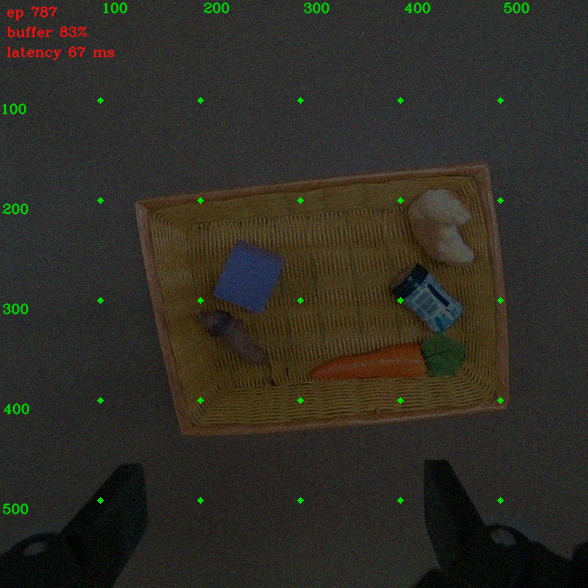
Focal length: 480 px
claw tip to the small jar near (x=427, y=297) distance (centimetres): 41.1
